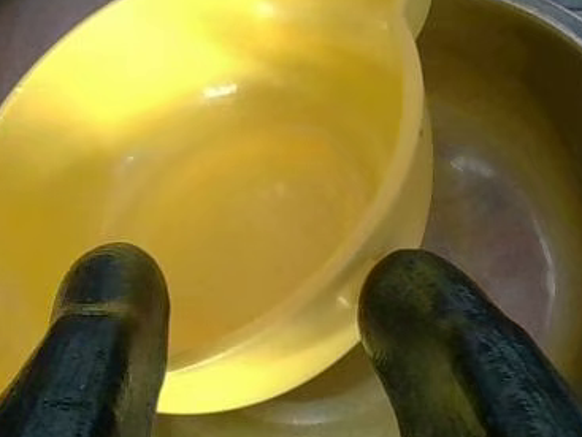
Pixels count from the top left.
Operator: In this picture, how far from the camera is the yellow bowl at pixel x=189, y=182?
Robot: 19.4 cm
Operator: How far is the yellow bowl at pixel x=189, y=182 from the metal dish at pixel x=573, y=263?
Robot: 10.7 cm
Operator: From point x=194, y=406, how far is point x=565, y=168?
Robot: 9.9 cm
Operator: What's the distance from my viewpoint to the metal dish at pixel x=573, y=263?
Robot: 14.7 cm
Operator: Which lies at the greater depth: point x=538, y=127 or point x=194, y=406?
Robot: point x=538, y=127
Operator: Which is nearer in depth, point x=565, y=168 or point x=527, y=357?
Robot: point x=527, y=357
